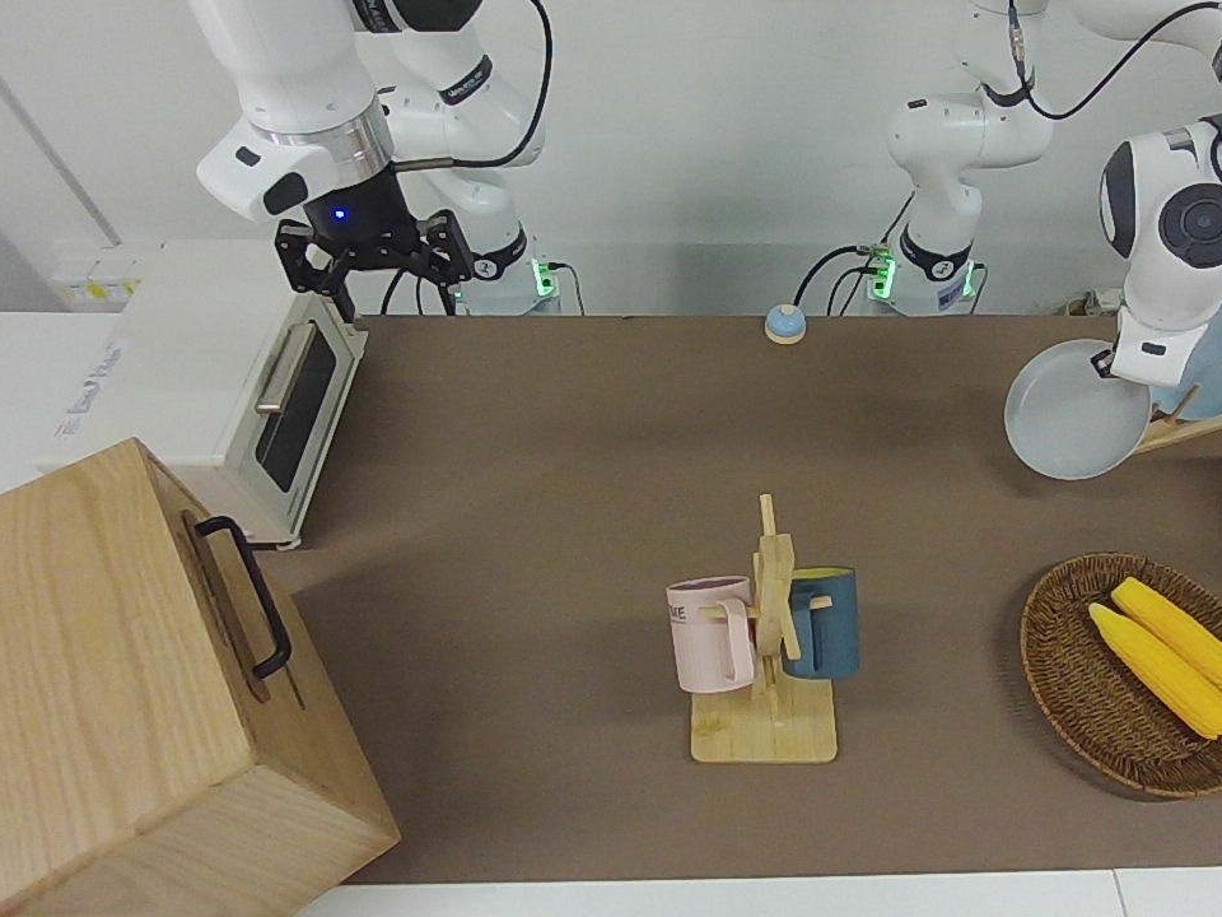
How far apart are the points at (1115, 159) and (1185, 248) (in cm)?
13.2
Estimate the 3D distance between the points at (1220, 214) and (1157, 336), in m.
0.153
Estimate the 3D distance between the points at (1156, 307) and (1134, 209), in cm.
9.5
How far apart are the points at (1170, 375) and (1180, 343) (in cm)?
3.2
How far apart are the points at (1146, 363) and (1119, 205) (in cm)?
16.1
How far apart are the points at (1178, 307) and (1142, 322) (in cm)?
5.8
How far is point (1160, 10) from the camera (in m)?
0.749
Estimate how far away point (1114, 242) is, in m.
0.754
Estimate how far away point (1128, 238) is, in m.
0.729
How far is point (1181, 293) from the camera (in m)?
0.691
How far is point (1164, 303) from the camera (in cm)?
72.0
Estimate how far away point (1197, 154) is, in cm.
70.2
